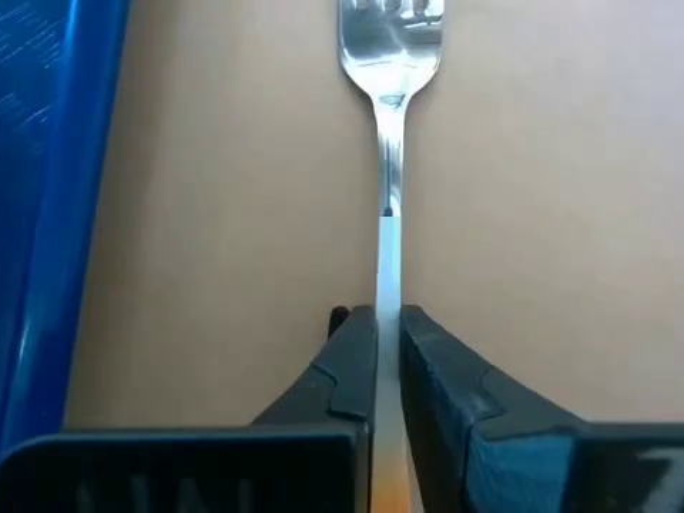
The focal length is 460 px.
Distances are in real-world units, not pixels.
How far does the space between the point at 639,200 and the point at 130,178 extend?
0.12 meters

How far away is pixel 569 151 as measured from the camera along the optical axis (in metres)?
0.11

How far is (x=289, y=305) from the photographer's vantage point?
0.10 meters

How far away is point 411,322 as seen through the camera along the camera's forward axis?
0.10m

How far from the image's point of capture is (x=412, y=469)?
9.9 centimetres

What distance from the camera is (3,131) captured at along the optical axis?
4.38 inches

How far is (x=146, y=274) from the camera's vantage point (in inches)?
4.25

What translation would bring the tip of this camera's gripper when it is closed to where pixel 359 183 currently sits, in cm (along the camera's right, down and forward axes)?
(-0.9, -3.6, 0.1)

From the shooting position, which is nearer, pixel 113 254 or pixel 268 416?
pixel 268 416

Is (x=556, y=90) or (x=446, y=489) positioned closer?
(x=446, y=489)

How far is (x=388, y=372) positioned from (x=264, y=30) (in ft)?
0.28

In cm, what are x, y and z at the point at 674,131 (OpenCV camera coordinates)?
(7.9, -2.9, 10.6)

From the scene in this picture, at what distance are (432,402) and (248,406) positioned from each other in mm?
48

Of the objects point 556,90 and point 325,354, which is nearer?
point 325,354

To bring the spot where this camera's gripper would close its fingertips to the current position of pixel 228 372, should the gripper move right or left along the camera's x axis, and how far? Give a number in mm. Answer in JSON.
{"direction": "left", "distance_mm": 39}

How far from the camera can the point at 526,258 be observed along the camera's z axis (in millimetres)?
105

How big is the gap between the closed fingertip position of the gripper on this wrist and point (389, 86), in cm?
5.9

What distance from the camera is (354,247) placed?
0.11 meters

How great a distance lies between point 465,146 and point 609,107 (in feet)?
0.12

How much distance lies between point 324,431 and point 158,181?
89 millimetres

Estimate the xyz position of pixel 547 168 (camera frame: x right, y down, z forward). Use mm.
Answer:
(48, -20, 106)

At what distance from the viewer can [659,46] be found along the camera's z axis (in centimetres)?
10.8

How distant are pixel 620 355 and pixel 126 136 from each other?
0.414ft

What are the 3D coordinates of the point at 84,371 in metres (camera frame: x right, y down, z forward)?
(-0.060, 0.027, 0.109)
